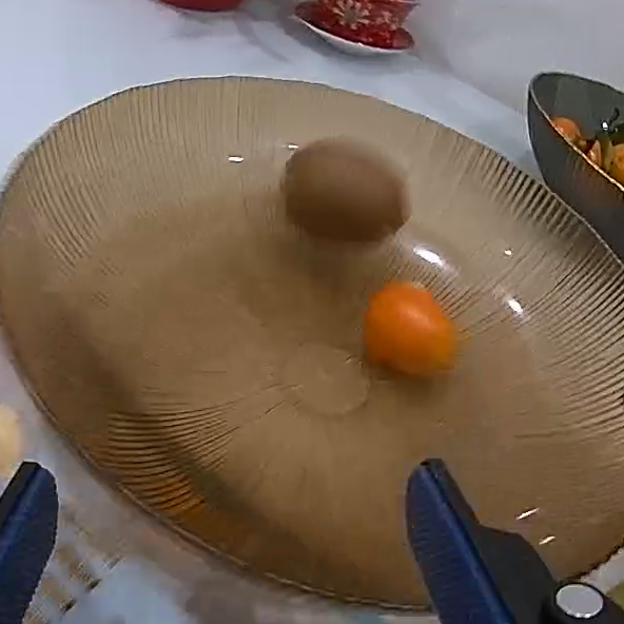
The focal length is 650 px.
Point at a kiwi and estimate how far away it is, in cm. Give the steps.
Position in the image: (340, 193)
Endpoints: (281, 191), (406, 191)
Size in pixels = 406 − 281 = 125 px
True size ≈ 6.0 cm
Distance from the camera = focal length × true size / size in pixels = 650 × 6.0 / 125 = 31.2 cm
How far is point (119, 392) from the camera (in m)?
0.235
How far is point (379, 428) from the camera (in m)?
0.259
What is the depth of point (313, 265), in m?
0.314
